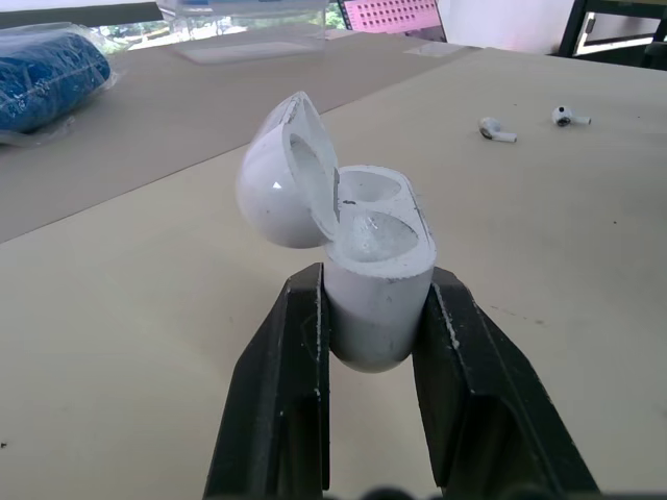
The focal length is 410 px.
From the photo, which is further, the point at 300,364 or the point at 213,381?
the point at 213,381

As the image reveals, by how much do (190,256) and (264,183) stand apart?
12.9 centimetres

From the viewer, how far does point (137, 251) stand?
0.596 ft

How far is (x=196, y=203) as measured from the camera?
8.59 inches

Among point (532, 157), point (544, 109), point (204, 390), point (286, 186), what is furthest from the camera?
point (544, 109)

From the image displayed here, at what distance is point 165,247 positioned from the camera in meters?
0.185

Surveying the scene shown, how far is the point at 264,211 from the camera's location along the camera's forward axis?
0.209 feet

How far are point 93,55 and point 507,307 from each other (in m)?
0.360

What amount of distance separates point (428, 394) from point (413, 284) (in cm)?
2.0

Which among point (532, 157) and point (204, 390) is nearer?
point (204, 390)

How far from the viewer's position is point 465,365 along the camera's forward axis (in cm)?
6.2

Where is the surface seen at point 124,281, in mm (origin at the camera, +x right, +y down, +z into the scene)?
(-85, 13, 164)

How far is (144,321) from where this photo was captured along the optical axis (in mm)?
147

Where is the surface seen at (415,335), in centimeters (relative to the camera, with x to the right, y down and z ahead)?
(1.5, 1.7, 7.8)

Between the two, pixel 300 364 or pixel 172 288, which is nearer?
pixel 300 364

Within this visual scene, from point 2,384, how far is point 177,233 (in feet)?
0.296

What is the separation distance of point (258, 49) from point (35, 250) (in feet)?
1.316

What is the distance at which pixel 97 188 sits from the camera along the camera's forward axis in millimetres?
229

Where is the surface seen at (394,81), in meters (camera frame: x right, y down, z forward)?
(0.063, -0.177, 0.432)

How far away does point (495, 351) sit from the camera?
64mm

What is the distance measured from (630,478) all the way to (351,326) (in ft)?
0.304

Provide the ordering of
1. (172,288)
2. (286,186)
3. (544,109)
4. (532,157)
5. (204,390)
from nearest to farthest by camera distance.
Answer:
(286,186) < (204,390) < (172,288) < (532,157) < (544,109)

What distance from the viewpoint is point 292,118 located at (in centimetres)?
7.1
